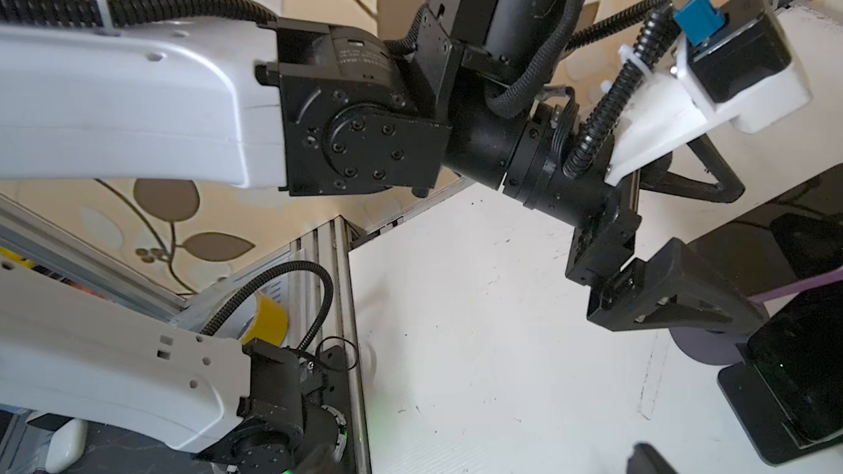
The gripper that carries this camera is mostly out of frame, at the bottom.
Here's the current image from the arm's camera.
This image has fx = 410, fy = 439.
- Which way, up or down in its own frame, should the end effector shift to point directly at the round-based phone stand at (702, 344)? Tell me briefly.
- Shift down.
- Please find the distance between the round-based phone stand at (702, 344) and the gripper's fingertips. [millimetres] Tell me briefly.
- About 329 mm.
